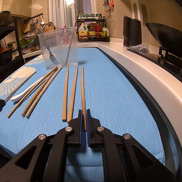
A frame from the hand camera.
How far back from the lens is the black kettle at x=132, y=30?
0.444 m

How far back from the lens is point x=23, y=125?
0.099 m

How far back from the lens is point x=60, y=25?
1.051 m

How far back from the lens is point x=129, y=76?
0.230 m

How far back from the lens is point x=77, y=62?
0.319 m

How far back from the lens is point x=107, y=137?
0.067 m

